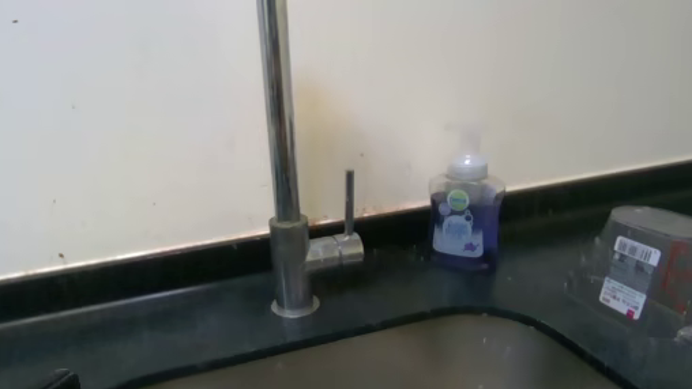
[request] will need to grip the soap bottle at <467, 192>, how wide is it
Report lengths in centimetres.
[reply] approximately 7.4 centimetres
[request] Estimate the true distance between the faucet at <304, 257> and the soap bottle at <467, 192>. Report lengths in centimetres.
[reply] approximately 20.2 centimetres
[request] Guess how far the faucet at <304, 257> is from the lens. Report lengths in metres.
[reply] approximately 0.429 metres
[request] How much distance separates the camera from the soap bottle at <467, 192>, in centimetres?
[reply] approximately 48.8 centimetres
